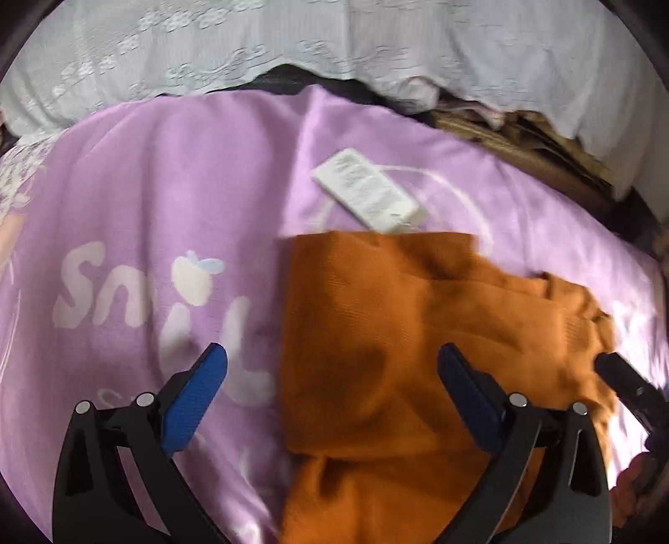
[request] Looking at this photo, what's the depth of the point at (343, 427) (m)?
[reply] 0.097
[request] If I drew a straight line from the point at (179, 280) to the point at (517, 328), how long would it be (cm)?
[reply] 21.1
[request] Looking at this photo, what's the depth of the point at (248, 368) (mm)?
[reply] 119
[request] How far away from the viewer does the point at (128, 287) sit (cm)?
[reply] 11.7
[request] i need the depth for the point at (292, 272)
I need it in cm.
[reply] 14.2
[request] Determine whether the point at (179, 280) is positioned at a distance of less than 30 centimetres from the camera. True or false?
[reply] true
